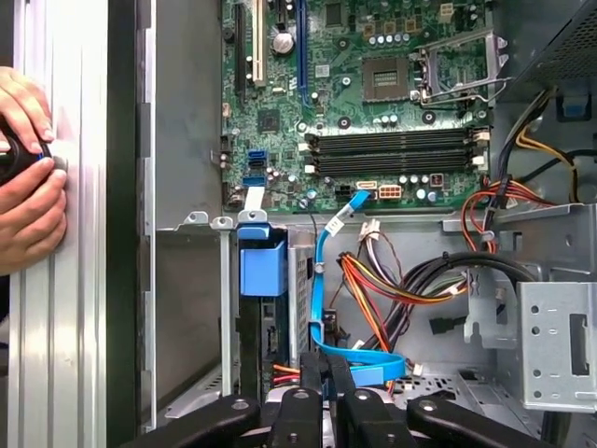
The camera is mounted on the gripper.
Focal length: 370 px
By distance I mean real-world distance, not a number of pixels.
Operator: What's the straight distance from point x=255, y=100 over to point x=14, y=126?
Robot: 24.7 cm.
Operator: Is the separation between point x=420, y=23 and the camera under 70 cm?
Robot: Yes.
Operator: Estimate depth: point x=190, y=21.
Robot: 31.2 cm.
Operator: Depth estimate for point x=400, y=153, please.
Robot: 32.5 cm.
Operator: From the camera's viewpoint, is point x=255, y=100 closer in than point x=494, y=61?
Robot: No.
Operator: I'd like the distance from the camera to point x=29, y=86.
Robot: 40.3 cm.
